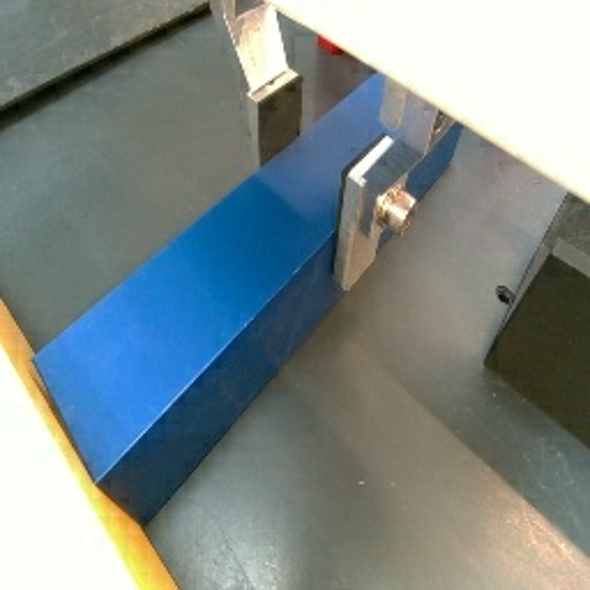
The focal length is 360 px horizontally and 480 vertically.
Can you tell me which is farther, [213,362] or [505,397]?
[505,397]

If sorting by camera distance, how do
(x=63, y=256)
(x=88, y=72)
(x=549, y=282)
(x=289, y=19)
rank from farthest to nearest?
(x=289, y=19) → (x=88, y=72) → (x=63, y=256) → (x=549, y=282)

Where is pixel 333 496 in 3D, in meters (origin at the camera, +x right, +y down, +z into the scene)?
(0.015, 0.049, 0.119)

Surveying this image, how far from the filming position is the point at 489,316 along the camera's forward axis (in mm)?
153

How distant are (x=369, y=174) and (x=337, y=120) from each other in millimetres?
65

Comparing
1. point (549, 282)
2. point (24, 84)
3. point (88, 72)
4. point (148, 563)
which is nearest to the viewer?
point (148, 563)

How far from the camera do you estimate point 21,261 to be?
0.169 meters

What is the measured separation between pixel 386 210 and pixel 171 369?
0.080 m

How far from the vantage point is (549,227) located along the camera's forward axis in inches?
6.38

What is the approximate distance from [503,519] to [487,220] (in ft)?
0.362

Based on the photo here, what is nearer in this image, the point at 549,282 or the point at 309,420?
the point at 549,282

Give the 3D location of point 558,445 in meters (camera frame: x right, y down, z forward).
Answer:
(0.096, 0.039, 0.127)

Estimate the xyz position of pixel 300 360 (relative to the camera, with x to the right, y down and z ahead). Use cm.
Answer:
(0.5, 1.9, 14.3)

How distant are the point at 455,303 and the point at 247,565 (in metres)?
0.114

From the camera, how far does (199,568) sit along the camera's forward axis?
0.359 ft

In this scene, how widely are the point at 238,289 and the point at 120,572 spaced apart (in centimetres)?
7.6

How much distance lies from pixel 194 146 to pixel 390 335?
0.139 m

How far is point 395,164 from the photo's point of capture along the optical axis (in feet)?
0.393

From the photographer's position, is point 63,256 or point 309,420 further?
point 63,256

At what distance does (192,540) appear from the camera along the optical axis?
0.371ft

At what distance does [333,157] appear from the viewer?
162 mm

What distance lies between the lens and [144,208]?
0.608 feet

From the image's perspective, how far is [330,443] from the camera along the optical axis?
12.7 cm
